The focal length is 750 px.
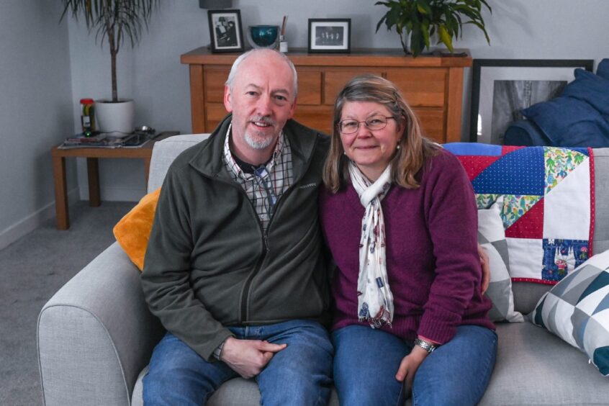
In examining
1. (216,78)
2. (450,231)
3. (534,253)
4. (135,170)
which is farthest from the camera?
(135,170)

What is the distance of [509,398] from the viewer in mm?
1627

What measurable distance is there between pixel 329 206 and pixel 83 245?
7.49ft

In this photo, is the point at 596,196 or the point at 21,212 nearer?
the point at 596,196

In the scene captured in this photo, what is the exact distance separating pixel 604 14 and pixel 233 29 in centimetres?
206

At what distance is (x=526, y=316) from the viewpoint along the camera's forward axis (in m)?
2.04

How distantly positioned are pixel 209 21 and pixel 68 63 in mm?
1027

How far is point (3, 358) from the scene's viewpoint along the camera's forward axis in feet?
8.66

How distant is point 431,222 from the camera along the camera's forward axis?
1748 mm

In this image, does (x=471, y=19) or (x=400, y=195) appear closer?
(x=400, y=195)

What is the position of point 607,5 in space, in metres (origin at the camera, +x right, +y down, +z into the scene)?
(1.68, -1.10, 4.15)

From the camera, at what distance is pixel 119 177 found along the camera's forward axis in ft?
15.3

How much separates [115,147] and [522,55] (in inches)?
91.8

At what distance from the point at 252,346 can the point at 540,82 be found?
3.11m

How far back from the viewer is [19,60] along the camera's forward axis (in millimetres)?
3934

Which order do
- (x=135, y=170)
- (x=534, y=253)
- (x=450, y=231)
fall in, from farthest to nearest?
(x=135, y=170)
(x=534, y=253)
(x=450, y=231)

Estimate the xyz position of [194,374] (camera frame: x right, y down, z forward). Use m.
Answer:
(-0.24, 0.38, 1.65)

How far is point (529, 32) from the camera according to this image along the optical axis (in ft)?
13.9

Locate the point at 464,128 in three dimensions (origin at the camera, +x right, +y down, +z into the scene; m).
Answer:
(0.95, -0.44, 4.41)

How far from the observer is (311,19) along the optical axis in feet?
13.3

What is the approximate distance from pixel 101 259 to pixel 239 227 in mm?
383

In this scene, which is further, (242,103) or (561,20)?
(561,20)

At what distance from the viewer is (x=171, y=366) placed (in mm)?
1659
